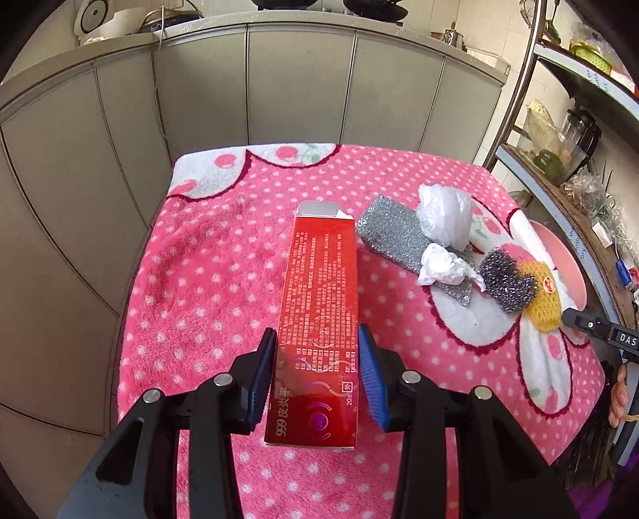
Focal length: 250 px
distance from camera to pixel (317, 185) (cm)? Around 27.1 centimeters
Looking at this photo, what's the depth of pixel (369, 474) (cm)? Around 11.0 centimeters
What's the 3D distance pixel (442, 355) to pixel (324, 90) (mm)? Around 981 millimeters
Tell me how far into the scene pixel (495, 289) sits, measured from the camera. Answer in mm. Around 192 millimeters
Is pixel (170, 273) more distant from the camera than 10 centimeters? Yes
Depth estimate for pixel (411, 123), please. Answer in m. Around 0.910 meters
